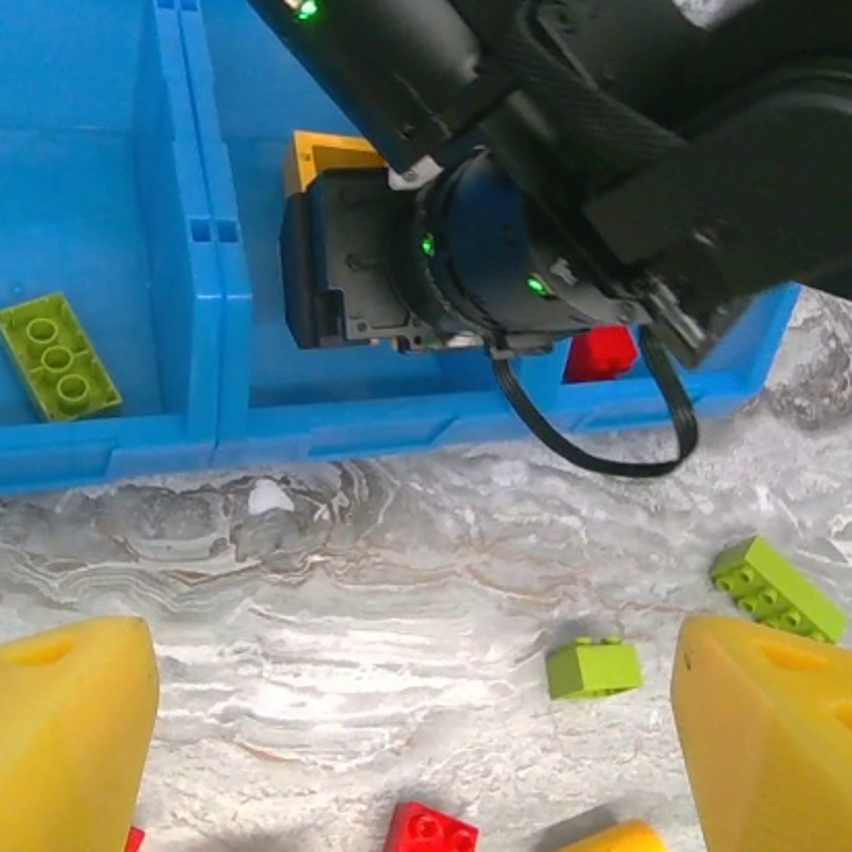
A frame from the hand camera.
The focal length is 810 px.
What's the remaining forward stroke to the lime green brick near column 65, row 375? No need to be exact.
10 in or so.
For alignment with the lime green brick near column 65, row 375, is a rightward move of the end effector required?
no
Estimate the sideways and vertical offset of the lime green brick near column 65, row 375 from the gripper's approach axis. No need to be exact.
It's 6 in left and 4 in down.
